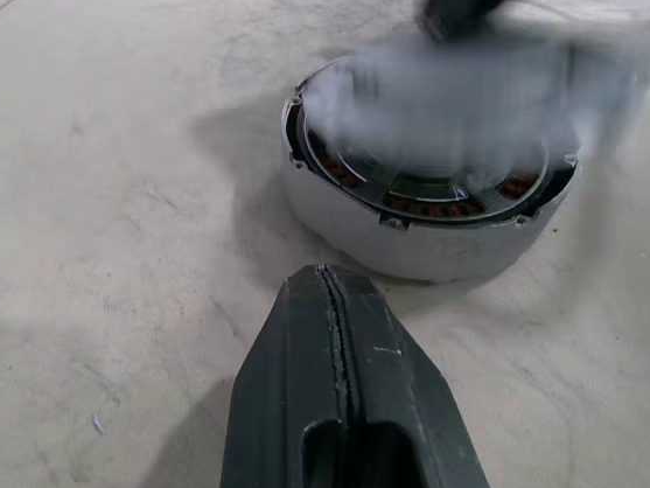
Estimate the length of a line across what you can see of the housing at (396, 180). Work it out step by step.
True size ~ 7.2 cm
Endpoints: (284, 139), (539, 233)
Apparent size = sqrt((539 - 284)**2 + (233 - 139)**2) = 272 px
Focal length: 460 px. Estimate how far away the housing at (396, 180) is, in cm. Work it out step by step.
Distance = focal length * true size / apparent size = 460 * 7.2 / 272 = 12.2 cm
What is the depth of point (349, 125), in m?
0.123
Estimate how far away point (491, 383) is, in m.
0.111
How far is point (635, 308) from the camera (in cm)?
12.3
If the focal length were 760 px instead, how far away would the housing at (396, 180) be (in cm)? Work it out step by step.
Distance = focal length * true size / apparent size = 760 * 7.2 / 272 = 20.1 cm
